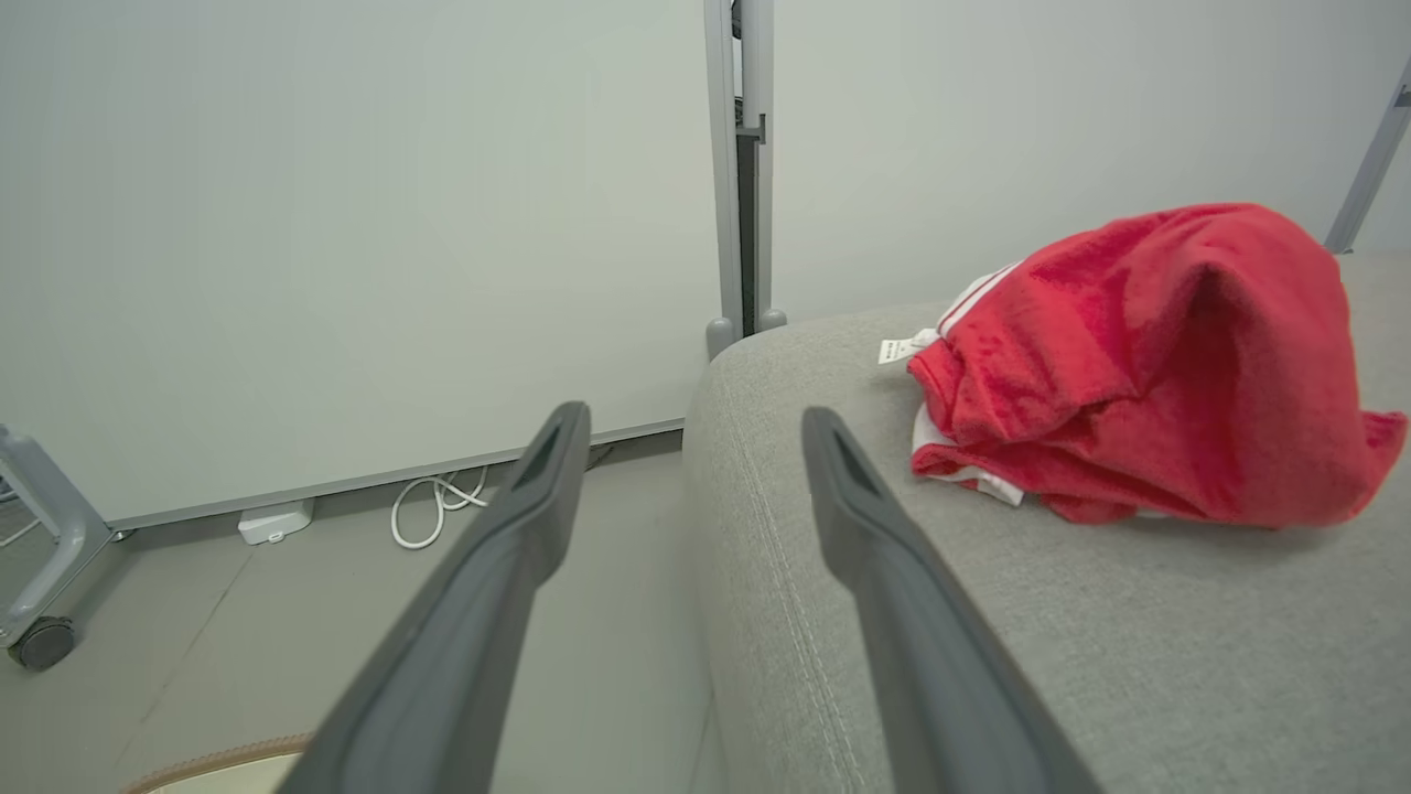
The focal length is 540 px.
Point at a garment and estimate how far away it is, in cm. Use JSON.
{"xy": [1133, 373], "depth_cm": 21.6}
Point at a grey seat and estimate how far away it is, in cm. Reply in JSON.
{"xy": [1207, 641], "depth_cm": 19.6}
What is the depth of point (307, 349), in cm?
66.3
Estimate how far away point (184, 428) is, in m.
0.683
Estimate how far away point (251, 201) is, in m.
0.568
